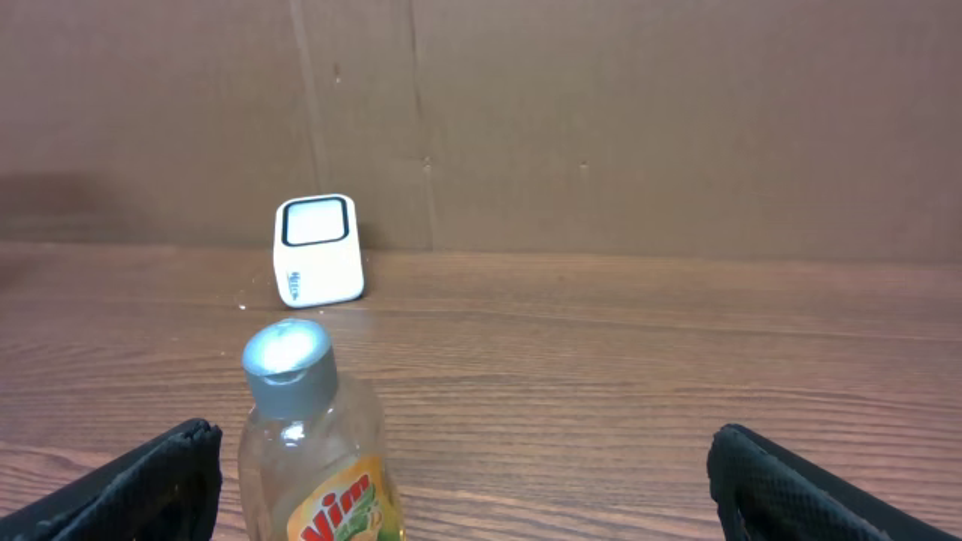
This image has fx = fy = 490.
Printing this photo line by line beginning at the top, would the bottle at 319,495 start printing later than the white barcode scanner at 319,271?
yes
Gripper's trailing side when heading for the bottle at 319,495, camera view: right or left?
right
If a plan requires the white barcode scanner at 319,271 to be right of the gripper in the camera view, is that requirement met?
no
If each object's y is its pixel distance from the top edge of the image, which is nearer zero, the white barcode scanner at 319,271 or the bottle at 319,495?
the white barcode scanner
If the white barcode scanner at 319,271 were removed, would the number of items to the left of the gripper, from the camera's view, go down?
yes
